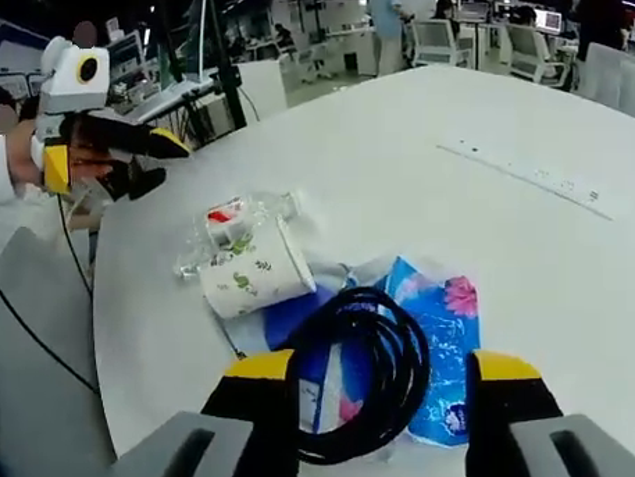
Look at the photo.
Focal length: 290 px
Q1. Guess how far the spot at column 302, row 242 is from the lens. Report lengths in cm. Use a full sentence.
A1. The estimated depth of the spot at column 302, row 242 from the camera is 32 cm.

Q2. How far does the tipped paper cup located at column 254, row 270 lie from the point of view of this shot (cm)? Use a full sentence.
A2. The camera is separated from the tipped paper cup located at column 254, row 270 by 21 cm.

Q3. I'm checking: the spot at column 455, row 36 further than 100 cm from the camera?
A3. yes

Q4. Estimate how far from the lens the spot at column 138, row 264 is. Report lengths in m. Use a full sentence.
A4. In this image, the depth of the spot at column 138, row 264 is roughly 0.37 m.

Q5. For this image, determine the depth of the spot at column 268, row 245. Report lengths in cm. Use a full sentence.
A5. The distance from the camera to the spot at column 268, row 245 is 22 cm.

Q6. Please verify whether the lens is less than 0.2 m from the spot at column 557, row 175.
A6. no

